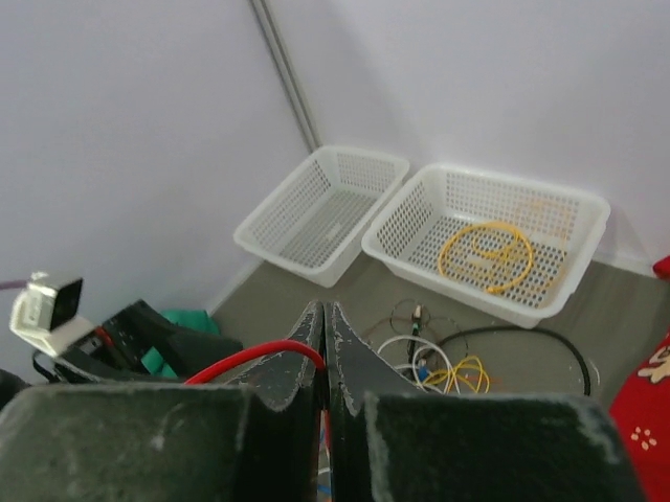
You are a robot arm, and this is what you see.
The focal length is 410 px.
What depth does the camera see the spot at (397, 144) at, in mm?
Looks like 875 millimeters.
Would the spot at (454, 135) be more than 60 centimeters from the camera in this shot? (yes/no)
Yes
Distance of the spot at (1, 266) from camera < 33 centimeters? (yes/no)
No
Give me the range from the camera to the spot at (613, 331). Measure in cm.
It's roughly 61.7 centimeters from the lens.
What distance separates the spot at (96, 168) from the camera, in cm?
Approximately 70.1 centimeters.
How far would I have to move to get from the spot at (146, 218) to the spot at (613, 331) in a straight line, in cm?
They're about 83.3 centimeters apart.
